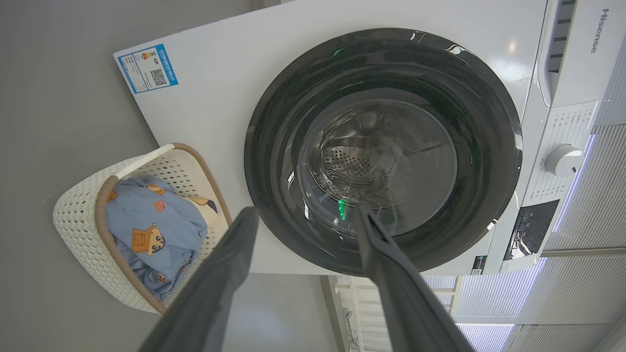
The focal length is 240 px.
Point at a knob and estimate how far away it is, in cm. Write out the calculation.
Pixel: (563, 161)
Edge pixels: (556, 175), (572, 145)
Size in the image = √((572 - 556)² + (175 - 145)²) = 34 px
True size ≈ 5.3 cm
Depth = focal length × true size / size in the image = 240 × 5.3 / 34 = 37.4 cm
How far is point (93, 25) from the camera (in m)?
0.40
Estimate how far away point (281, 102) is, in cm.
37.4
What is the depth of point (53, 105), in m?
0.34
